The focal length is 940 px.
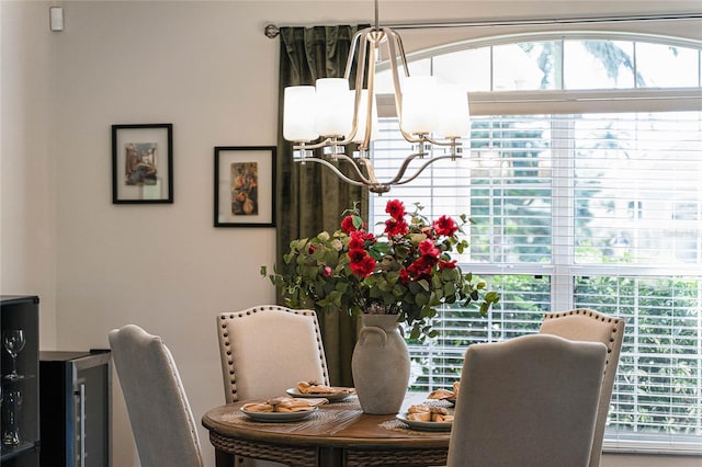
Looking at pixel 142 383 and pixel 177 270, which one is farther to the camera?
pixel 177 270

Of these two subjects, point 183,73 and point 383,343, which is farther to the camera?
point 183,73

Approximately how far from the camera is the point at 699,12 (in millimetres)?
4457

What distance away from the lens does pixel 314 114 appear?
10.4 ft

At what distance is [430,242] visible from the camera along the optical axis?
299cm

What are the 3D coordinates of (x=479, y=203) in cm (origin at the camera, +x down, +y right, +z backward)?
(-15, 65, -473)

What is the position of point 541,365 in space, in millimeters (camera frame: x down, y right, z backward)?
(336, 484, -2398)

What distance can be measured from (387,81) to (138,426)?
254cm

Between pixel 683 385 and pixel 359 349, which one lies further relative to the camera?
pixel 683 385

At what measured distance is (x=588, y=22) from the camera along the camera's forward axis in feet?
14.9

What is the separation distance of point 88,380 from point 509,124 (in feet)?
7.78

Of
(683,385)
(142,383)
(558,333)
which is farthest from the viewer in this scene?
(683,385)

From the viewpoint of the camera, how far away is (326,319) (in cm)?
458

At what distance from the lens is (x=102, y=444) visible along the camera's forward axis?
4.46 m

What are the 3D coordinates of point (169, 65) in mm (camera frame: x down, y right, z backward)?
(-874, -942, -4891)

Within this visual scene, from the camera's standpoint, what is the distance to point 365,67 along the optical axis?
4.67m

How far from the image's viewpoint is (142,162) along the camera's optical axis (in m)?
4.89

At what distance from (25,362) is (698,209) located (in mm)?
3155

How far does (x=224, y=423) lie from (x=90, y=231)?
7.62 feet

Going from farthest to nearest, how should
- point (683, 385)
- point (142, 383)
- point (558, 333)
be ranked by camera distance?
point (683, 385)
point (558, 333)
point (142, 383)

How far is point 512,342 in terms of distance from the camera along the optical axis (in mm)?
2367

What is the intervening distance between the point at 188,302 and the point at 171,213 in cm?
47

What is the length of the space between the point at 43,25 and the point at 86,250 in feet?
3.88
